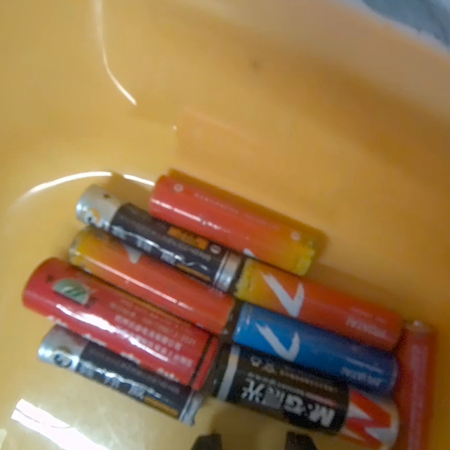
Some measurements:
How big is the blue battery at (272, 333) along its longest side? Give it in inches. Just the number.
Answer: 1.7
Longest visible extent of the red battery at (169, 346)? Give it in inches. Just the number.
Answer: 1.9
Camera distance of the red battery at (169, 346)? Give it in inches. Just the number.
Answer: 3.4
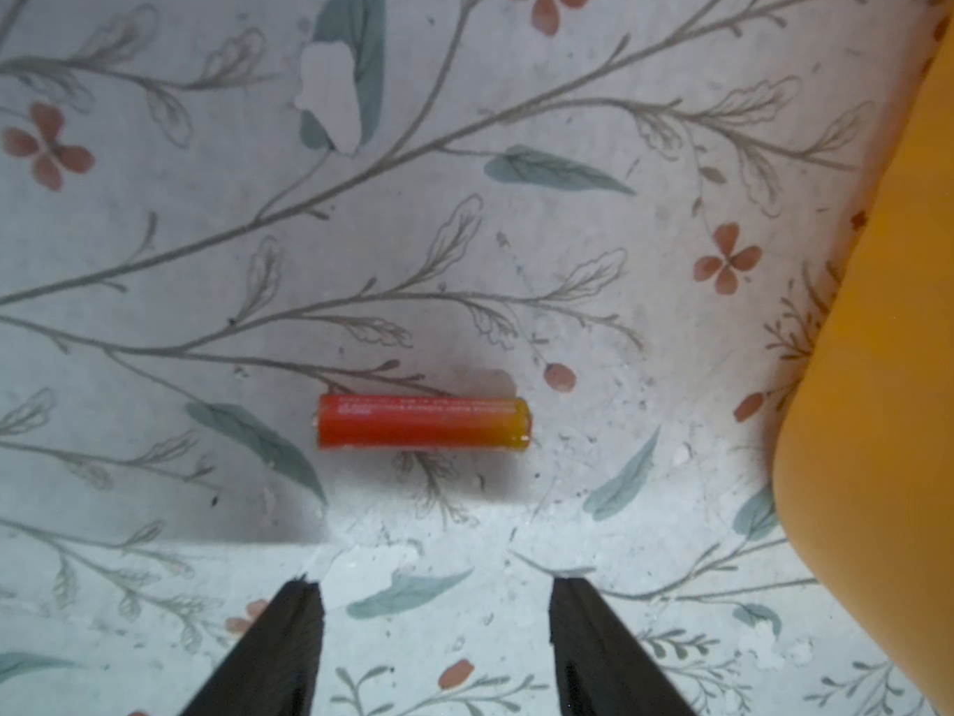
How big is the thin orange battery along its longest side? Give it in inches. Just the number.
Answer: 1.7
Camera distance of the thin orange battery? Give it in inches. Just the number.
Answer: 3.7
